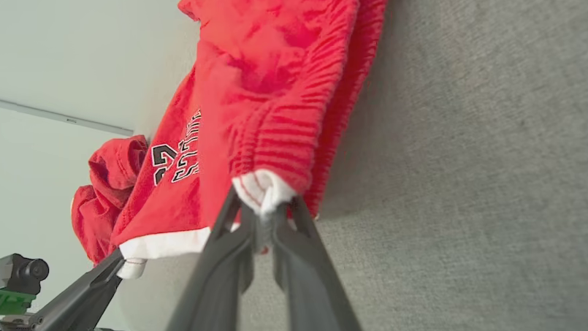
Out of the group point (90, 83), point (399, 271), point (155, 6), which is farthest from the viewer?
point (90, 83)

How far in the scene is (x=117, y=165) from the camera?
40.6cm

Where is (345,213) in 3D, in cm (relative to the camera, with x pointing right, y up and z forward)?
(2.4, -2.2, 17.1)

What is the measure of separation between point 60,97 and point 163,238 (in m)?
1.203

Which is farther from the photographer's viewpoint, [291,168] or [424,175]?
[424,175]

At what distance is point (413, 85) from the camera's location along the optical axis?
0.143 metres

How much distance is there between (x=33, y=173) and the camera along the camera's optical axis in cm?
113.1

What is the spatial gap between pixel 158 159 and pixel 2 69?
107.5cm

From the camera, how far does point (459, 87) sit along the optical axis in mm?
129

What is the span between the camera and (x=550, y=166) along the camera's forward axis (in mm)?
109

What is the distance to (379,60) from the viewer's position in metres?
0.156

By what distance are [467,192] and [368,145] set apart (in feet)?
0.147

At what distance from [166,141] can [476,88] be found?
0.206m

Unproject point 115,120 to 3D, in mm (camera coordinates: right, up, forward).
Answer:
(-682, 172, 1315)

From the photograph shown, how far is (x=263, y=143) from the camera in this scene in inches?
3.75

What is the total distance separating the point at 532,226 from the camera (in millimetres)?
114

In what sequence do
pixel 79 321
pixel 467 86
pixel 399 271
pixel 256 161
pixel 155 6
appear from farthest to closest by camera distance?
1. pixel 155 6
2. pixel 79 321
3. pixel 399 271
4. pixel 467 86
5. pixel 256 161

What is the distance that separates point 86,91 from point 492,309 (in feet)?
4.194

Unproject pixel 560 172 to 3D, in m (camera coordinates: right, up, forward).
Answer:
(0.073, -0.002, 0.108)

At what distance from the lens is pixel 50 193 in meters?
1.156

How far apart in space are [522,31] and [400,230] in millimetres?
79

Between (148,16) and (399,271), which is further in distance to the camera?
(148,16)

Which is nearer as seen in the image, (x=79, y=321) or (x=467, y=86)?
(x=467, y=86)
